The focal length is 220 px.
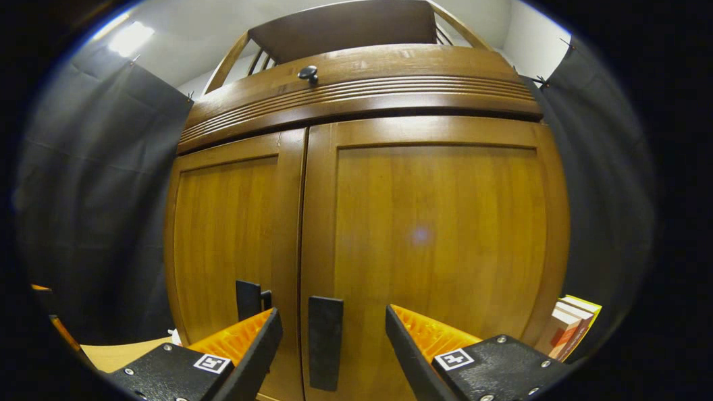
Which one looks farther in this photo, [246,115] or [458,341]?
[246,115]

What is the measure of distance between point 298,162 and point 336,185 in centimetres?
5.7

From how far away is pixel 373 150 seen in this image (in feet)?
0.715

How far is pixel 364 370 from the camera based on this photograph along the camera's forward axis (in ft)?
0.580

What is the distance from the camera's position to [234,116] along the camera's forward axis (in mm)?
276

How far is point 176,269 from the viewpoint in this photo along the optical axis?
0.259m

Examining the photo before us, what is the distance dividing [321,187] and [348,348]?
0.207 meters

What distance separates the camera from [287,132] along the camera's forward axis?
0.808ft

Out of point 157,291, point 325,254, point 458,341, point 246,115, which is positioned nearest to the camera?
point 458,341

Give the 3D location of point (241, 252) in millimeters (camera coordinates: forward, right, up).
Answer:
(236, -143, -75)

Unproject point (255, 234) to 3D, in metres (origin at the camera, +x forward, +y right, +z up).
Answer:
(0.236, -0.120, -0.046)

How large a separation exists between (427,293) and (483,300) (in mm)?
60

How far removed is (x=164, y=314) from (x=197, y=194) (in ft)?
3.485

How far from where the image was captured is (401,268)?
0.192m

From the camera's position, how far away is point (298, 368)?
0.638 feet

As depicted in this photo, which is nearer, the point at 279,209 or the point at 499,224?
the point at 499,224

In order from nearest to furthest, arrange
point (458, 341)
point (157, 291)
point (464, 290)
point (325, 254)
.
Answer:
point (458, 341), point (464, 290), point (325, 254), point (157, 291)

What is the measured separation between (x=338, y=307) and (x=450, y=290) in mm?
106

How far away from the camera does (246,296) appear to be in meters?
0.178

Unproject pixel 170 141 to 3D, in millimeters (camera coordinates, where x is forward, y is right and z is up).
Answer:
(808, -992, 386)

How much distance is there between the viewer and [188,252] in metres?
0.258

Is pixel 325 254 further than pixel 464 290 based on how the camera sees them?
Yes

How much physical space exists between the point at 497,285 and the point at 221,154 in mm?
391
